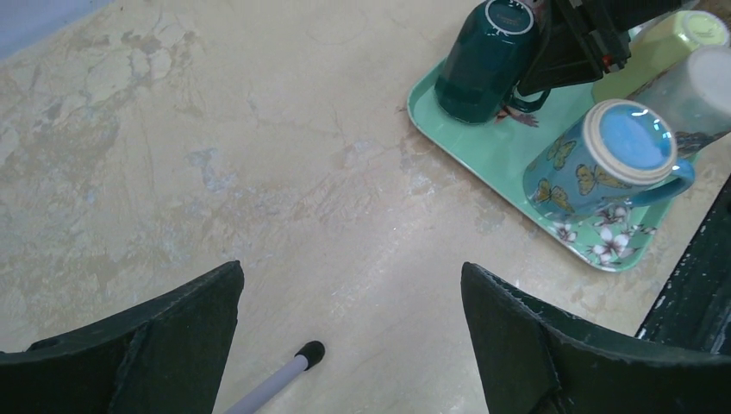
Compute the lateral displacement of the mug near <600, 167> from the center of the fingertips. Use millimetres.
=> right by 200 millimetres
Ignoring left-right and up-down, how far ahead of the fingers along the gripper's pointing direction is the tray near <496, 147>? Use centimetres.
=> 26.0 centimetres
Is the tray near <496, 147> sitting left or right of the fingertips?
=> right
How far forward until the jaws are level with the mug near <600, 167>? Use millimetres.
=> 149 millimetres
